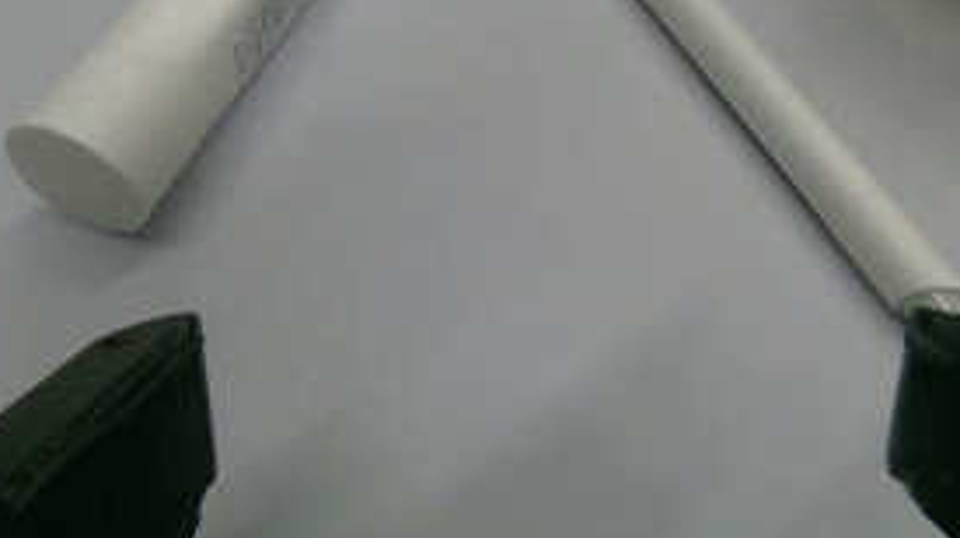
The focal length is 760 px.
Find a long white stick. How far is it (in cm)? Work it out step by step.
Location: (905, 270)
Edge pixels: (744, 118), (787, 82)
Apparent span = sqrt((787 - 744)^2 + (118 - 82)^2) = 56 px
True span ≈ 1.1 cm
Depth = focal length * true span / apparent span = 760 * 1.1 / 56 = 14.9 cm
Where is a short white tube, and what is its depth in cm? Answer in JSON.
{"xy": [109, 137], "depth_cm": 12.3}
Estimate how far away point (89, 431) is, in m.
0.07
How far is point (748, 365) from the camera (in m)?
0.14
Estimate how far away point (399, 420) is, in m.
0.13
